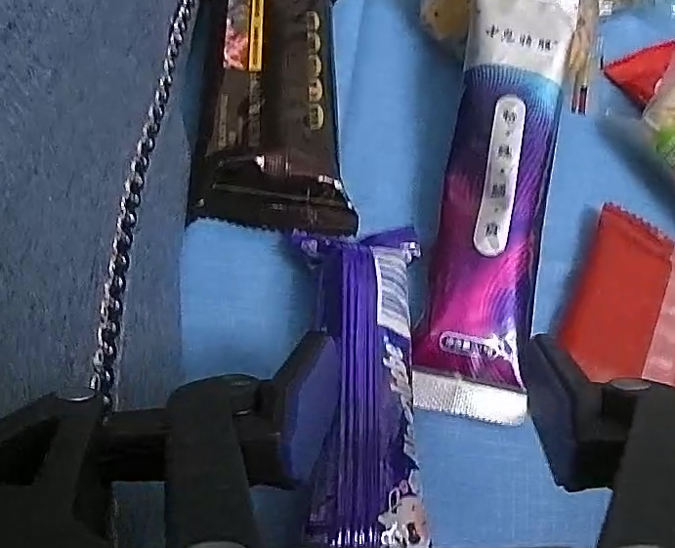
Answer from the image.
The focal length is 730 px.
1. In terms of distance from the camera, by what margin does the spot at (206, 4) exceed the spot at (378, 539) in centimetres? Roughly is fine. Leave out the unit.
11
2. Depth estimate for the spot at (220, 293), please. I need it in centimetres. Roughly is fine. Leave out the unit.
22
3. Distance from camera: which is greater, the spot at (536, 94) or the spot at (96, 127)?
spot at (536, 94)
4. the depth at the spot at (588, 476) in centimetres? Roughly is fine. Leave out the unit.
10
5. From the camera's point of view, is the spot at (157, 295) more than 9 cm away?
yes
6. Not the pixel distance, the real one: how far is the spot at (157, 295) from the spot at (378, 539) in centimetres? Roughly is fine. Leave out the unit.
8
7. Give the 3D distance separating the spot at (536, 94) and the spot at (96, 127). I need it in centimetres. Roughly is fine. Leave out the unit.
15
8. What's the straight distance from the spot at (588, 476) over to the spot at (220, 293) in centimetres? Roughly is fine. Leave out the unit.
14
